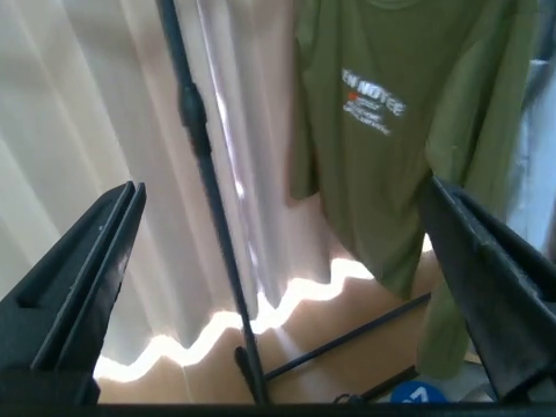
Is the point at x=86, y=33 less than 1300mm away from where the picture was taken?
yes
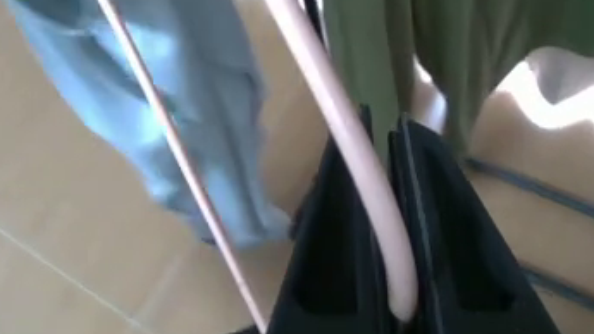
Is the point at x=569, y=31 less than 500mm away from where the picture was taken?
no
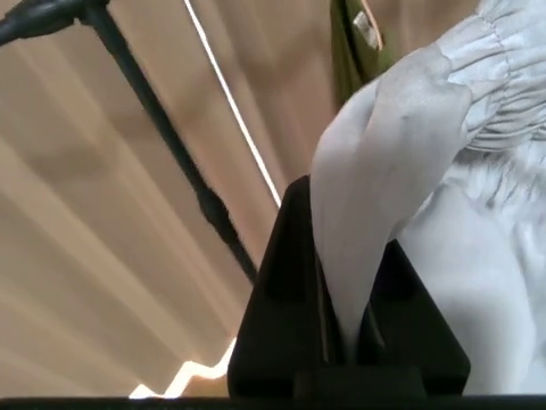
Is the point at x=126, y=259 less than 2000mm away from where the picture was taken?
yes
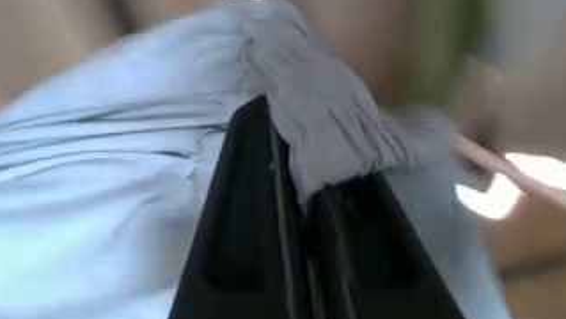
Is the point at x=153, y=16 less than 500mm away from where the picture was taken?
no
